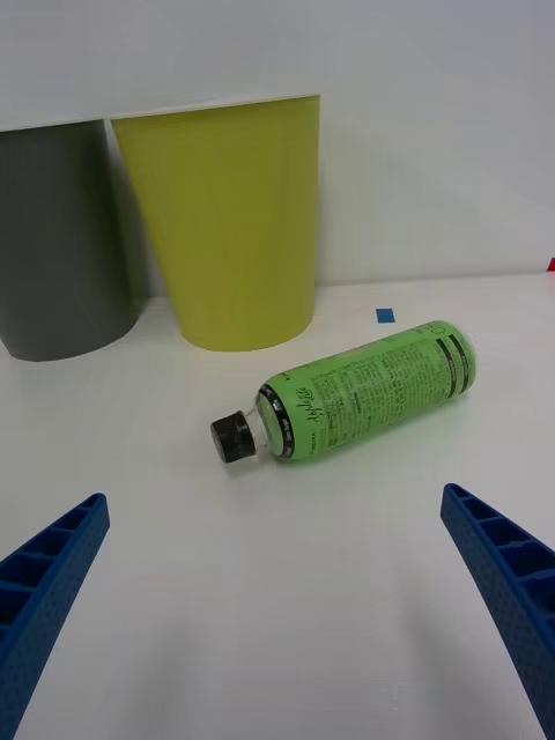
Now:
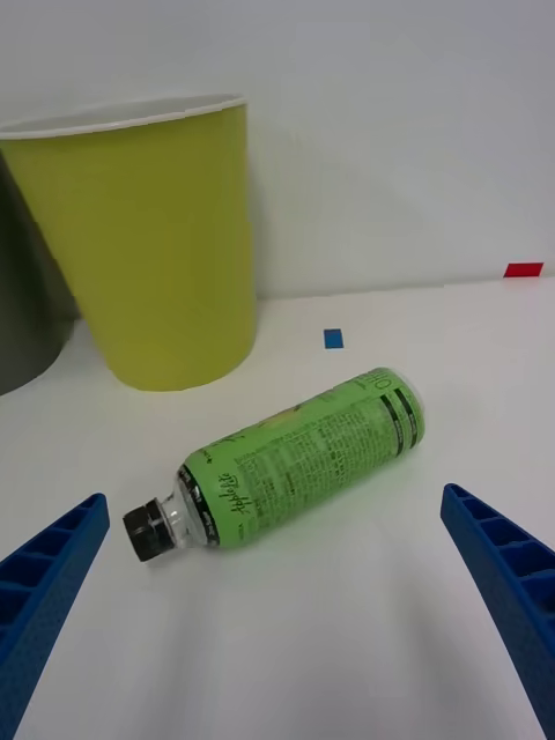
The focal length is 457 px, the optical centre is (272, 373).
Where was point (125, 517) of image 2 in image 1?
[214, 423]
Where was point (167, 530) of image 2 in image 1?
[251, 434]
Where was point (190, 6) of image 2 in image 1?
[271, 22]
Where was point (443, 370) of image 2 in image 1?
[489, 340]
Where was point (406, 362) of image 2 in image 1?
hidden
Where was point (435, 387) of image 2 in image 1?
[482, 353]
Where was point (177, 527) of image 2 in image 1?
[257, 438]
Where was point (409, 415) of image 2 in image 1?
[462, 357]
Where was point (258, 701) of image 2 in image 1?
[331, 569]
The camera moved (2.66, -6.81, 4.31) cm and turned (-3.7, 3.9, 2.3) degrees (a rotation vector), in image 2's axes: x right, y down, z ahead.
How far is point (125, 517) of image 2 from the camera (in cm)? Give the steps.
Same point in image 1: (214, 423)
Lens distortion: small
Corrected for the turn = (214, 423) rotated by (3.7, -3.9, -2.3) degrees = (184, 397)
Shift in y = 397 - 517 = -120 px
Pixels from centre = 397 - 373 = 24 px
Depth = (focal length * move down - pixels from centre * move ahead) / shift = (457 * (-6.81) - 24 * 4.31) / (-120) = (-3112.17 - 103.44) / (-120) = -3215.61 / (-120) = 26.8 cm
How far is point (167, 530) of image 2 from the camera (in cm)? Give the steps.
Same point in image 1: (251, 434)
Lens distortion: small
Corrected for the turn = (251, 434) rotated by (3.7, -3.9, -2.3) degrees = (222, 406)
Shift in y = 406 - 530 = -124 px
Pixels from centre = 406 - 373 = 33 px
Depth = (focal length * move down - pixels from centre * move ahead) / shift = (457 * (-6.81) - 33 * 4.31) / (-124) = (-3112.17 - 142.23) / (-124) = -3254.4 / (-124) = 26.2 cm
